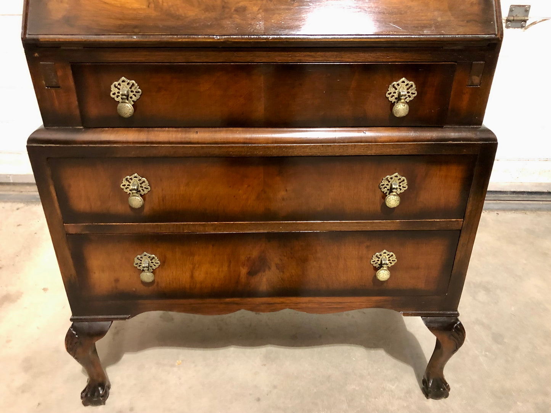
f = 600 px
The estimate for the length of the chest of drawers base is 30.3 inches.
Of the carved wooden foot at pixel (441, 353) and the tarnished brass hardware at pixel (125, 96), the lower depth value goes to the tarnished brass hardware.
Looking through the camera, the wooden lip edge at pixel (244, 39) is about 37.5 inches away.
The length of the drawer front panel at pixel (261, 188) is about 28.7 inches.
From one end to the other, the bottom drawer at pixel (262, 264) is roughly 27.9 inches.
